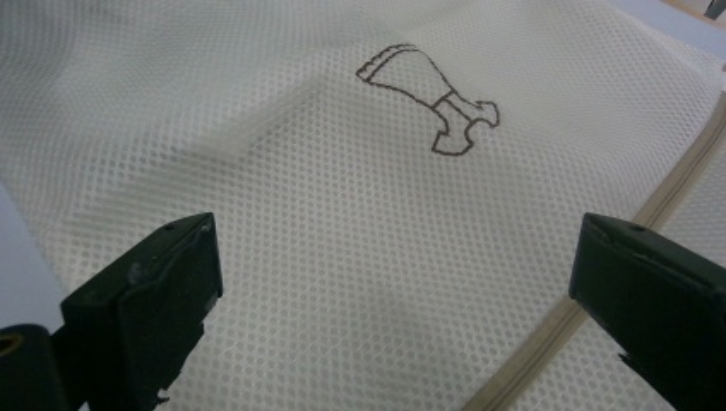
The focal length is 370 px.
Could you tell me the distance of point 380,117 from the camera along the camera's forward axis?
194 millimetres

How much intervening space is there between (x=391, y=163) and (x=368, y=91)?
4.1cm

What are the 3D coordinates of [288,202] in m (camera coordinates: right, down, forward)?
(-0.034, -0.001, 0.172)

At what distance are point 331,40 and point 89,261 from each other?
15.7cm

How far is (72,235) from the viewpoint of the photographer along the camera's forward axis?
15.3cm

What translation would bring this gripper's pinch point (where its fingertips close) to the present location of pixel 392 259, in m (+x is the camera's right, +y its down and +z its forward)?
(0.004, 0.017, 0.050)

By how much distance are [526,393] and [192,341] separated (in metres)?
0.118

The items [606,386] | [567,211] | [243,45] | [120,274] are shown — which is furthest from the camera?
[243,45]

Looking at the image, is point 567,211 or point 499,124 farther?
point 499,124

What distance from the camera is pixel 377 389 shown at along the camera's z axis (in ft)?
0.440

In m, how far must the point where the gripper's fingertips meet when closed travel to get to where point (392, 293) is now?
0.052

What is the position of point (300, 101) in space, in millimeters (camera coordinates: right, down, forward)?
(-31, -51, 184)

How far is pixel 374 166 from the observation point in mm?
185

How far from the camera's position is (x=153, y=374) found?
65 mm

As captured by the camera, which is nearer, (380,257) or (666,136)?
(380,257)

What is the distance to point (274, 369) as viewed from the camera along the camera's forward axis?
0.451 feet

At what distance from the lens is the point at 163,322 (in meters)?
0.068

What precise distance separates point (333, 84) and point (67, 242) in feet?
0.450

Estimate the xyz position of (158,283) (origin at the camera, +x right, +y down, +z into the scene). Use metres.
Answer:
(-0.037, 0.014, 0.067)

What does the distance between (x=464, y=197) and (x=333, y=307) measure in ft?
0.264

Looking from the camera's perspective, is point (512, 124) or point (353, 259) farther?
point (512, 124)

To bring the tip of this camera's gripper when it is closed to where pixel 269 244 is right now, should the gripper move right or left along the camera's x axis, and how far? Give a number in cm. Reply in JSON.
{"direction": "left", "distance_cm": 4.9}

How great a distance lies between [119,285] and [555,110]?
22.8cm

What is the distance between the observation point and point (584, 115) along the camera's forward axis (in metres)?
0.216

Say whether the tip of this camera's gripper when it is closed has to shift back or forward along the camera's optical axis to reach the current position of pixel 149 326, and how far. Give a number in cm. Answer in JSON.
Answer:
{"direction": "back", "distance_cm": 4.8}

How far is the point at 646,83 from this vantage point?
0.236m

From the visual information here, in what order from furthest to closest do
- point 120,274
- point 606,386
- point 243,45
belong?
point 243,45 > point 606,386 > point 120,274
